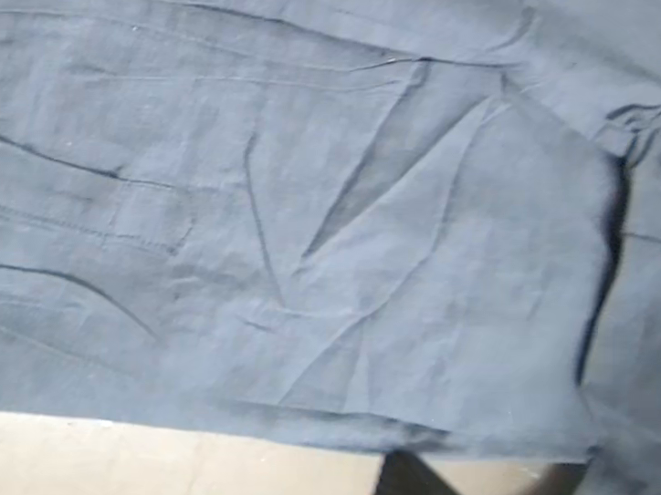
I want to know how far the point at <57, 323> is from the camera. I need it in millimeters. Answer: About 215 mm.
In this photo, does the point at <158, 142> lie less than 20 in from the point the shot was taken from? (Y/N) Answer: Y.
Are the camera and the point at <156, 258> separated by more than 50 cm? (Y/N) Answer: N.
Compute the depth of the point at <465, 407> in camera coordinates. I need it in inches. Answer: About 13.6 in.
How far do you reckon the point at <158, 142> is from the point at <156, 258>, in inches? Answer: About 1.6 in.
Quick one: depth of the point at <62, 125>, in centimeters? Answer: About 20.1 cm.
